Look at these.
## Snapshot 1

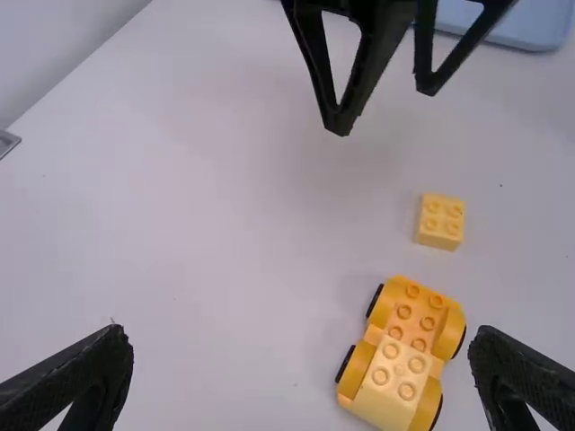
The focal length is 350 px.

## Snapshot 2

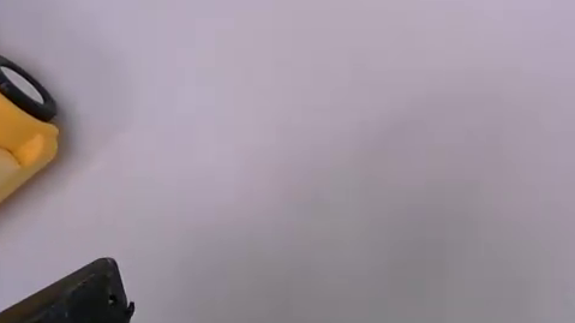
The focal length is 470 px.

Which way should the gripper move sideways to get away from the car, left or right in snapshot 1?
left
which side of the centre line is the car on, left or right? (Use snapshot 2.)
left
